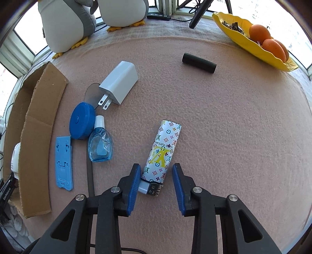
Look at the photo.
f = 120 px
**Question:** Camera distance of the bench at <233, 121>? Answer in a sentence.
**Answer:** Along the camera's viewing axis, the bench at <233, 121> is 0.131 m out.

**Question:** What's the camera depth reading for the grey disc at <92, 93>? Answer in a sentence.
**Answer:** The distance between the lens and the grey disc at <92, 93> is 0.156 m.

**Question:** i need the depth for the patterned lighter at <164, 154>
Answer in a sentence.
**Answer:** The photo places the patterned lighter at <164, 154> at a depth of 0.113 m.

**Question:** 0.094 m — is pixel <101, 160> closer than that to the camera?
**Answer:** nope

